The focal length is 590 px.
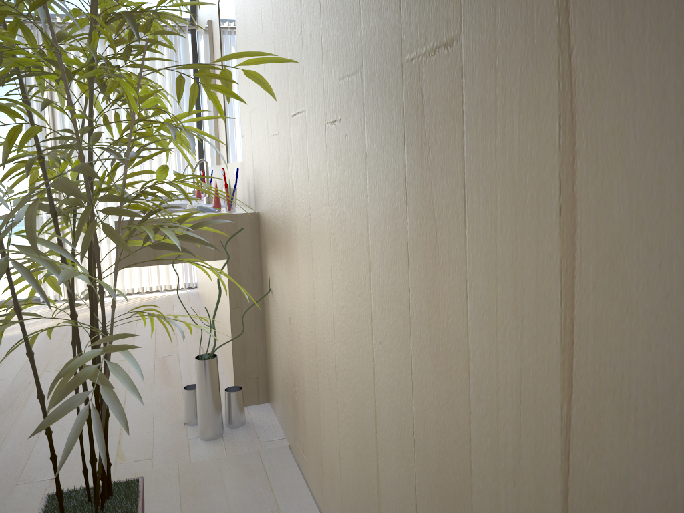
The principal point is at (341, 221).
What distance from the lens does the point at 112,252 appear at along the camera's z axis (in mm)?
4518

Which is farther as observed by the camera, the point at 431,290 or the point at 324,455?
the point at 324,455

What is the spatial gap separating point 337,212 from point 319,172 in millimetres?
161

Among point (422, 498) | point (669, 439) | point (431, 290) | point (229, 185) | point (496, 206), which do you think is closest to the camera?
point (669, 439)

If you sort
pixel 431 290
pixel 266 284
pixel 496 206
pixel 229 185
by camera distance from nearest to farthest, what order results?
pixel 496 206, pixel 431 290, pixel 266 284, pixel 229 185

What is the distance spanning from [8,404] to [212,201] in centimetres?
121

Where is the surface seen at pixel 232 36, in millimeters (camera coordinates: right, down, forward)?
(-505, -854, 2736)

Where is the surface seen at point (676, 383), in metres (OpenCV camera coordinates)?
(0.25, 0.12, 0.45)

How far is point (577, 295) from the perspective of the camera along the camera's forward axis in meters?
0.55

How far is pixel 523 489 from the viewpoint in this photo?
0.66 metres

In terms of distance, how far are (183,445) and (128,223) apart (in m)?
1.20

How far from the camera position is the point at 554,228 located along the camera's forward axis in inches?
22.7

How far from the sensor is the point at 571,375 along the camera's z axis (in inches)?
22.3

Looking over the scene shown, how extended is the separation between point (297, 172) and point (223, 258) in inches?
31.3

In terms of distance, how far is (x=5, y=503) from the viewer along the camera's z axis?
1725mm

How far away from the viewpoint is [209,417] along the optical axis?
207 centimetres

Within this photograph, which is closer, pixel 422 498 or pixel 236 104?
pixel 422 498

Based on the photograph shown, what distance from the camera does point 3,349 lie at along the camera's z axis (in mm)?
3316

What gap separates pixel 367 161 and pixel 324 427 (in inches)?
31.0

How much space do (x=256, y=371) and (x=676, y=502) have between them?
2.04 m

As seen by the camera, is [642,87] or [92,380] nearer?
[642,87]

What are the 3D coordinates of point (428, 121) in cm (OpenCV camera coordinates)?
(12, -14, 83)

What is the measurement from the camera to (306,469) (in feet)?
5.84
